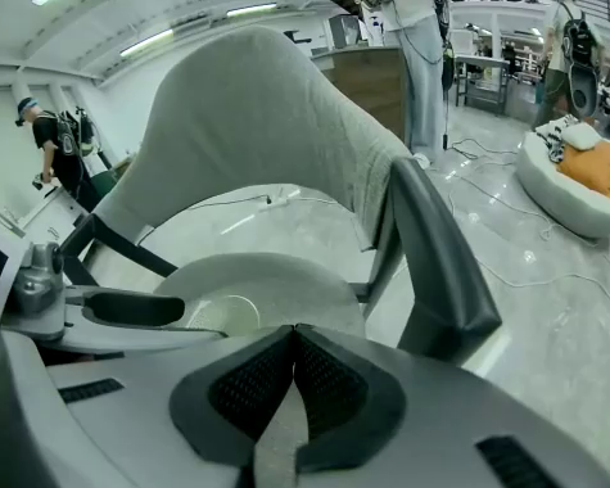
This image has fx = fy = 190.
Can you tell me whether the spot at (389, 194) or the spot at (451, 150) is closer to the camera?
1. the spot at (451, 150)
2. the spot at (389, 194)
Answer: 2. the spot at (389, 194)
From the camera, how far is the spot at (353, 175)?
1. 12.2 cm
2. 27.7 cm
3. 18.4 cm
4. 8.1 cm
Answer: 3. 18.4 cm
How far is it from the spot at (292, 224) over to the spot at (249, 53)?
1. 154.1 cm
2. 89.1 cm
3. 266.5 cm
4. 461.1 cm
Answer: 2. 89.1 cm
